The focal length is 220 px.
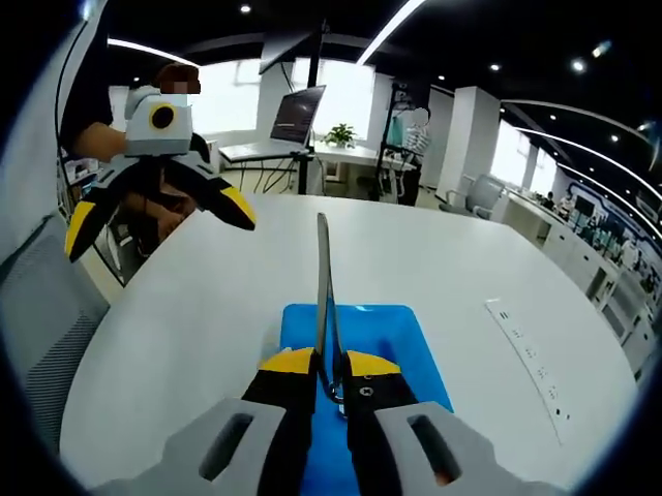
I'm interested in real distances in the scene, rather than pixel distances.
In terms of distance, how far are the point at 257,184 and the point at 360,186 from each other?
1.702 meters

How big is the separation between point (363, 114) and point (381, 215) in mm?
4057

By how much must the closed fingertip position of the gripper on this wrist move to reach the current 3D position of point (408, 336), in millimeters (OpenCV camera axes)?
(67, 18, 60)

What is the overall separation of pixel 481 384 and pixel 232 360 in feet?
0.879

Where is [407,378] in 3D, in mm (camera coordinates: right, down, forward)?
(69, 117, 168)

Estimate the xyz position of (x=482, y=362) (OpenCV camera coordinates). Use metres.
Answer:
(0.184, 0.135, 0.195)

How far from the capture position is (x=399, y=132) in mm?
1546

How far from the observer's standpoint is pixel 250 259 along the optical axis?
1.063ft

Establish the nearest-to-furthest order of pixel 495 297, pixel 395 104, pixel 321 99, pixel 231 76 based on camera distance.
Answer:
pixel 495 297 → pixel 321 99 → pixel 395 104 → pixel 231 76

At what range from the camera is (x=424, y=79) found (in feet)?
3.862

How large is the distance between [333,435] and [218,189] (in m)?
0.231

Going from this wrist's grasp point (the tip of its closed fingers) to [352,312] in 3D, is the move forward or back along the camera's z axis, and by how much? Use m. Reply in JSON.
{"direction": "forward", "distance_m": 0.071}

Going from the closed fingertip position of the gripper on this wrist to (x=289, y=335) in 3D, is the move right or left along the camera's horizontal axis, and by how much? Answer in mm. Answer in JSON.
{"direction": "left", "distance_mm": 41}

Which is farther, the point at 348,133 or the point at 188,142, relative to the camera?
the point at 348,133

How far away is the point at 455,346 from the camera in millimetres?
218

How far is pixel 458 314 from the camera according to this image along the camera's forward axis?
0.876ft

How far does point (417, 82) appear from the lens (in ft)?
4.035

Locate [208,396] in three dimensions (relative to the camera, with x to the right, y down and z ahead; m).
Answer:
(-0.109, 0.127, 0.138)

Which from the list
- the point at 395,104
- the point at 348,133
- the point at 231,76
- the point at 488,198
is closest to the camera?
the point at 395,104

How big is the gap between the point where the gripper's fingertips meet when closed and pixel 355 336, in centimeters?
9.1

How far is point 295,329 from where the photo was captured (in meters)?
0.190

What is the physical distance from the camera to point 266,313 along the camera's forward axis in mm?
238

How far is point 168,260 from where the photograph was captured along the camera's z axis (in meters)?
0.286

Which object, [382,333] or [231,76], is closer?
[382,333]

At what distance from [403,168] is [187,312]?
2.205 meters

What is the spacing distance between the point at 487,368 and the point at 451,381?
61 millimetres

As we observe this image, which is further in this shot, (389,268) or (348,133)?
(348,133)
